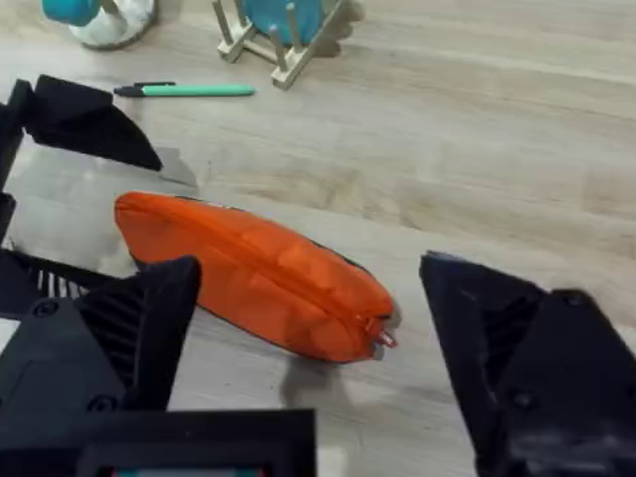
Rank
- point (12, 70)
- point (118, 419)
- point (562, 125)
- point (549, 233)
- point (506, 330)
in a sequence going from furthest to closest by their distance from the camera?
point (12, 70) > point (562, 125) > point (549, 233) > point (506, 330) > point (118, 419)

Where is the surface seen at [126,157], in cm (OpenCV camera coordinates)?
(-15.2, -6.5, 38.1)

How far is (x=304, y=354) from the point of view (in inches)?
14.91

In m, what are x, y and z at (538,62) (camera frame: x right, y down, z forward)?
(0.211, -0.169, 0.466)

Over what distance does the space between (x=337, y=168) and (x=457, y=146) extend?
0.368 ft

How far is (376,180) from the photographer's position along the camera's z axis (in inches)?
17.43

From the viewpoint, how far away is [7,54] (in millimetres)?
530

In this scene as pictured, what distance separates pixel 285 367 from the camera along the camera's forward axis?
1.307 feet

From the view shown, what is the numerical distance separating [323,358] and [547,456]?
0.276m

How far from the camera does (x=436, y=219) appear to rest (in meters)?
0.426

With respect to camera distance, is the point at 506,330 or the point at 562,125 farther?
the point at 562,125

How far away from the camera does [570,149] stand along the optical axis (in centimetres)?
43.5

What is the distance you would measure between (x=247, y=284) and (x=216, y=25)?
318 mm

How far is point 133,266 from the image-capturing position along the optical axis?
0.437 m

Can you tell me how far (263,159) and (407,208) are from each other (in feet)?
0.470

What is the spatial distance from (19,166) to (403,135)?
384mm

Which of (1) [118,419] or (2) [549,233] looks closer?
(1) [118,419]

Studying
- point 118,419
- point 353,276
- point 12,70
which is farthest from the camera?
point 12,70

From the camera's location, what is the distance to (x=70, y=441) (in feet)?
0.319

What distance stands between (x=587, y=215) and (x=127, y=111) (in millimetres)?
444

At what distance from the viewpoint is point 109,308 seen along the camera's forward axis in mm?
148

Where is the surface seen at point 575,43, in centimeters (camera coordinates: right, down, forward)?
(24.8, -18.9, 46.9)

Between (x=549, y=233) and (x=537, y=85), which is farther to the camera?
(x=537, y=85)
